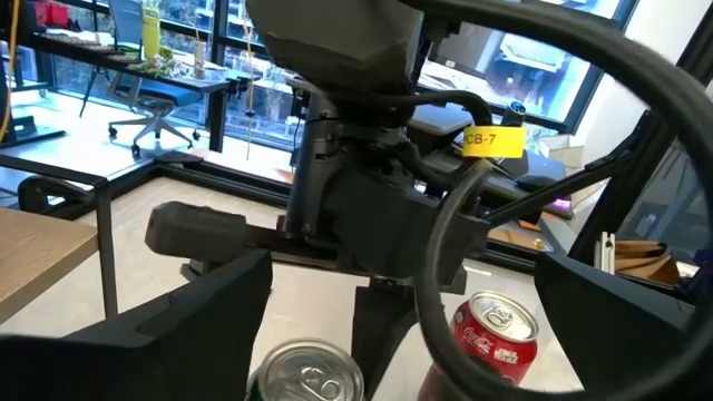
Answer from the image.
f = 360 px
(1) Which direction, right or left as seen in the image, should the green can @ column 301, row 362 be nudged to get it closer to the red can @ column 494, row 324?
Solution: right
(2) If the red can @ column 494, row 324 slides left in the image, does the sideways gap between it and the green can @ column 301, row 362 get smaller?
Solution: yes
